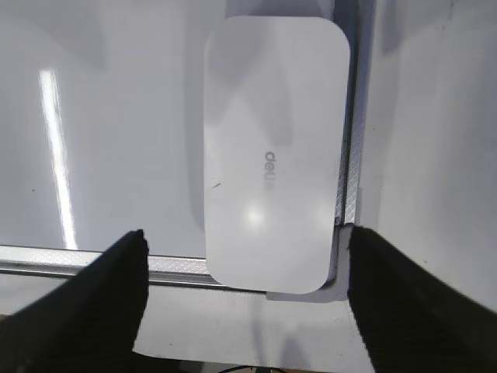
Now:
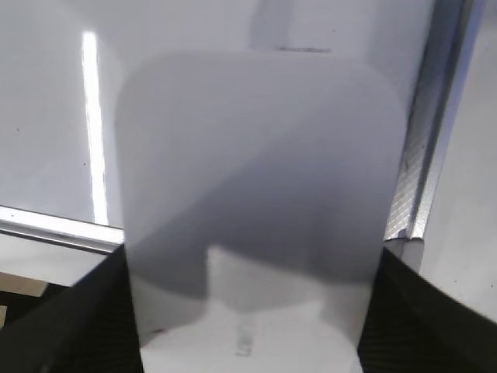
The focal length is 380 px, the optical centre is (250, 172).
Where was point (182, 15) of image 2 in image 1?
[112, 39]
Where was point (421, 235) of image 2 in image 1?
[352, 219]
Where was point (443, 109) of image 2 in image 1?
[356, 104]
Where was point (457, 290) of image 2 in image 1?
hidden
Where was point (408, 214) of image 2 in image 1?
[340, 203]
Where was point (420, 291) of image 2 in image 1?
on the gripper
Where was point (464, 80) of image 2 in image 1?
[370, 77]
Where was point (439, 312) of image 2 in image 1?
on the gripper
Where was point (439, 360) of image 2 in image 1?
on the gripper
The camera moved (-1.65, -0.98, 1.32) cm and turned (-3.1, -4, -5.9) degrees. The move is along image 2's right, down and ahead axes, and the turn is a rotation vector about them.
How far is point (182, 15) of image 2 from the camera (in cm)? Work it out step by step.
Match in image 1: (112, 39)
Lens distortion: small
With the camera's turn undone = (112, 39) rotated by (3.1, 4, 5.9) degrees = (154, 6)
Parallax in x = 154 - 182 = -28 px
Pixels from centre = 154 - 250 = -96 px
Depth = (focal length * move right - pixels from centre * move ahead) / parallax = (380 * (-1.65) - (-96) * 1.32) / (-28) = (-627 - (-126.72)) / (-28) = -500.28 / (-28) = 17.9 cm
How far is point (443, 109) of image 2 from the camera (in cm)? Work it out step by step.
Match in image 1: (356, 104)
Lens distortion: small
With the camera's turn undone = (356, 104) rotated by (3.1, 4, 5.9) degrees = (394, 94)
Parallax in x = 394 - 443 = -49 px
Pixels from centre = 394 - 250 = 144 px
Depth = (focal length * move right - pixels from centre * move ahead) / parallax = (380 * (-1.65) - 144 * 1.32) / (-49) = (-627 - 190.08) / (-49) = -817.08 / (-49) = 16.7 cm
